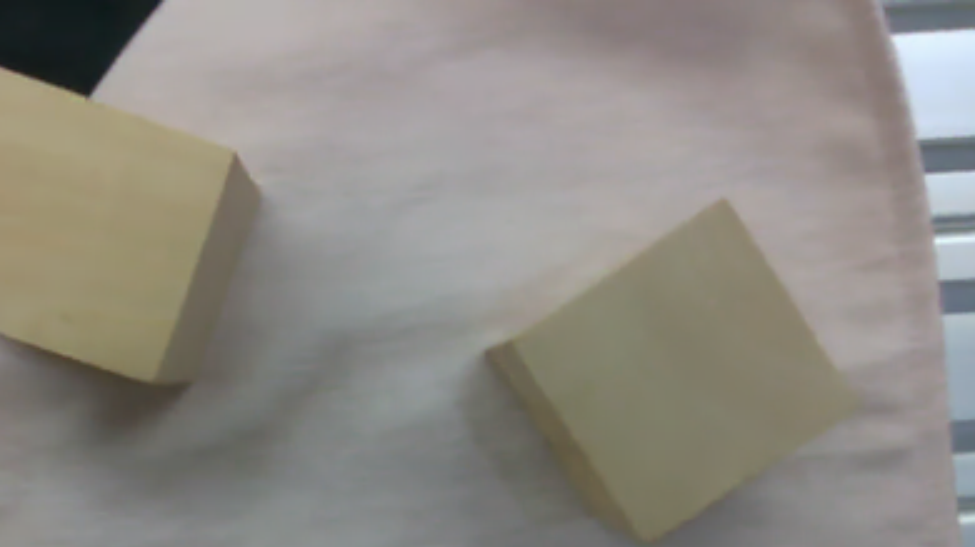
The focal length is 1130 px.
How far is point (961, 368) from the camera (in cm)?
32.4
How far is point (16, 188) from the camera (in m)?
0.26
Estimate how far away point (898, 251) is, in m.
0.31
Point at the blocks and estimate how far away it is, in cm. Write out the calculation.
Pixel: (86, 223)
Edge pixels: (48, 352), (129, 116)
Size in pixels = √((129 - 48)² + (352 - 116)²) = 250 px
True size ≈ 5.8 cm
Distance = focal length × true size / size in pixels = 1130 × 5.8 / 250 = 26.2 cm
